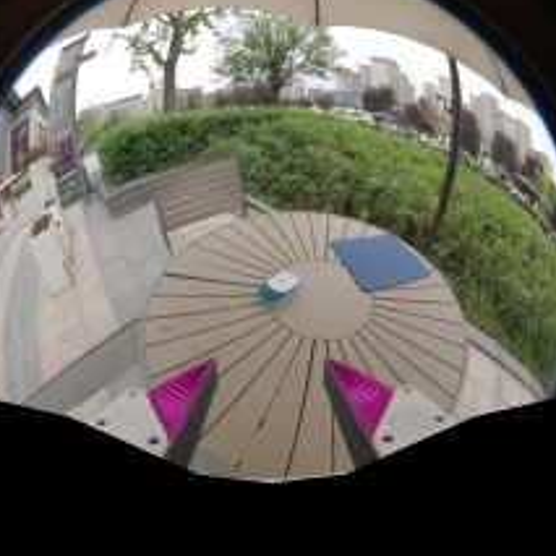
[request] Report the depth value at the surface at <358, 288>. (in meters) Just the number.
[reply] 0.517
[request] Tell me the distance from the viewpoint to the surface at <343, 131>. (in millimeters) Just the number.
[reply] 2375
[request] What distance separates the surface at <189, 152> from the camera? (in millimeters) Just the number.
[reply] 2857
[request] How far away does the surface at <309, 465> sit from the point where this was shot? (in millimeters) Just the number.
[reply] 241
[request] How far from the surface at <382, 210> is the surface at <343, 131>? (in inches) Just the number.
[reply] 59.1
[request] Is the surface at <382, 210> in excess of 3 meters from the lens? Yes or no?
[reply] no
